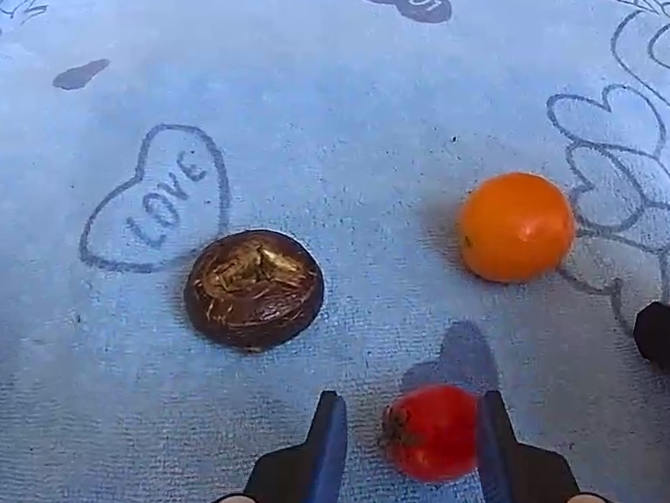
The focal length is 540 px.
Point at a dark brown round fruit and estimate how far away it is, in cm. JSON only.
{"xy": [254, 290], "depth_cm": 14.8}
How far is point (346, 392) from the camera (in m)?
0.152
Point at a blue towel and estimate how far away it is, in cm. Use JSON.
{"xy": [64, 117], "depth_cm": 21.3}
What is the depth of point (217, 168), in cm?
20.4
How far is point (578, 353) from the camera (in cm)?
17.0
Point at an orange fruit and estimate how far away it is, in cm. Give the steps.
Position in the image: (516, 227)
Edges: (457, 227), (574, 227)
Span in pixels = 574 - 457 = 117 px
Real span ≈ 4.0 cm
Distance = focal length × real span / span in pixels = 540 × 4.0 / 117 = 18.5 cm
